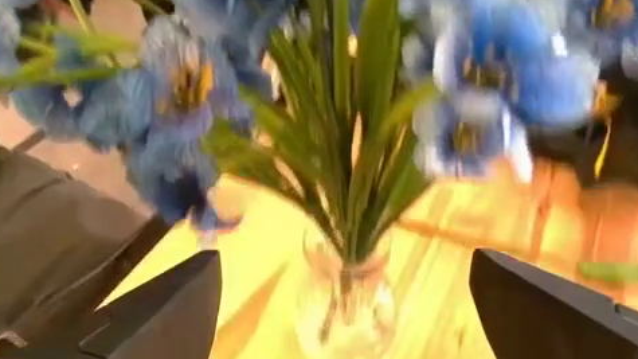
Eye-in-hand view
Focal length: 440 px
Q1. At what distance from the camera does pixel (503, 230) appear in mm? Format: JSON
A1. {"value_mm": 401}

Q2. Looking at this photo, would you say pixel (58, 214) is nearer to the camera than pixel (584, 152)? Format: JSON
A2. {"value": false}

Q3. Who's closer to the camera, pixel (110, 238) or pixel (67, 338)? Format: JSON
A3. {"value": "pixel (67, 338)"}

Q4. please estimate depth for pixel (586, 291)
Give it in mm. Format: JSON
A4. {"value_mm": 80}

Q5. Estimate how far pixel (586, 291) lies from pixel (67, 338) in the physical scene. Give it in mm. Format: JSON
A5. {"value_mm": 88}

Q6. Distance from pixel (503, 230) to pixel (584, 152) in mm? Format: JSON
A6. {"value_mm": 126}

